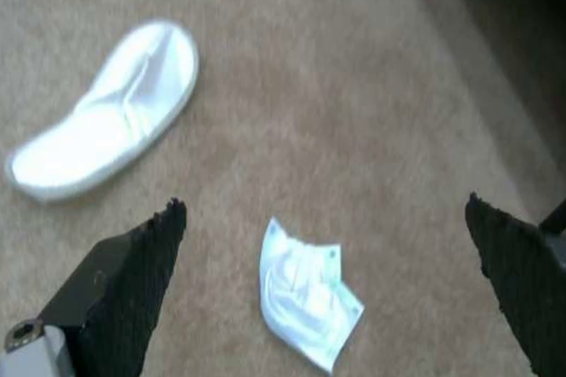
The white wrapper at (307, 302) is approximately 11.0 centimeters in width.
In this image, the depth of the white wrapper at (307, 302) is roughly 35.5 centimeters.
